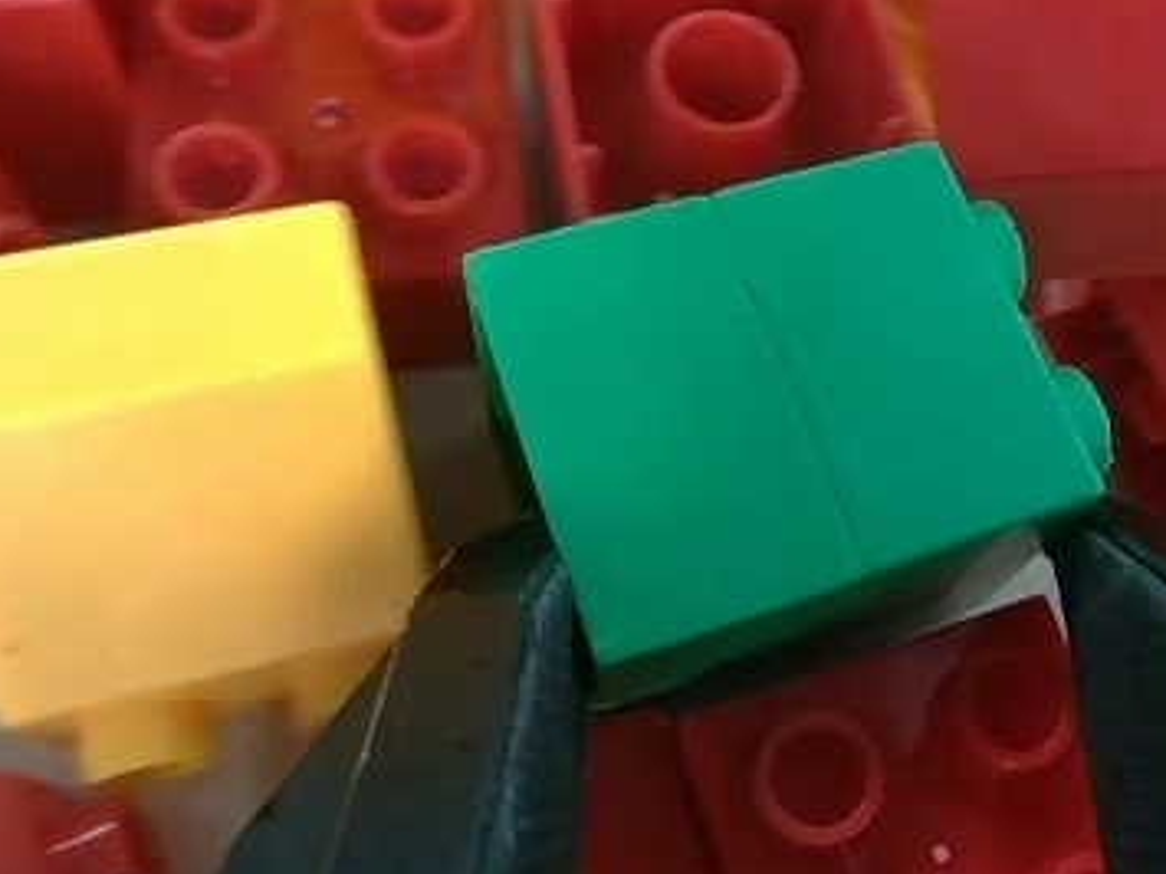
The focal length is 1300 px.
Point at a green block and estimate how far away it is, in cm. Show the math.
Location: (773, 409)
Endpoints: (533, 486), (1019, 305)
Size in pixels = √((1019 − 533)² + (486 − 305)²) = 519 px
True size ≈ 3.6 cm
Distance = focal length × true size ÷ size in pixels = 1300 × 3.6 ÷ 519 = 9.0 cm
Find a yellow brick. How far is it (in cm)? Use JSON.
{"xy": [139, 464], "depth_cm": 8.3}
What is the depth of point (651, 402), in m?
0.086
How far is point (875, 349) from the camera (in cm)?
8.9
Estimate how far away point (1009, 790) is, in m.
0.096
